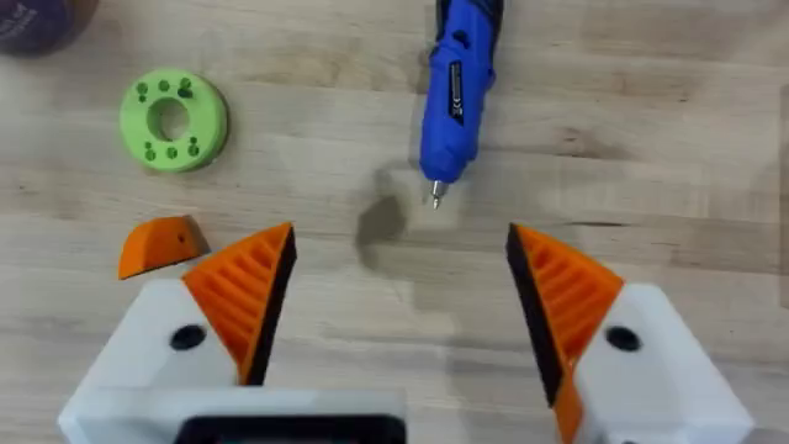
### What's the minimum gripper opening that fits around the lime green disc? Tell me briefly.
That'd be about 9.0 cm.

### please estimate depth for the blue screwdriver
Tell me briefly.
Roughly 36.2 cm from the viewpoint.

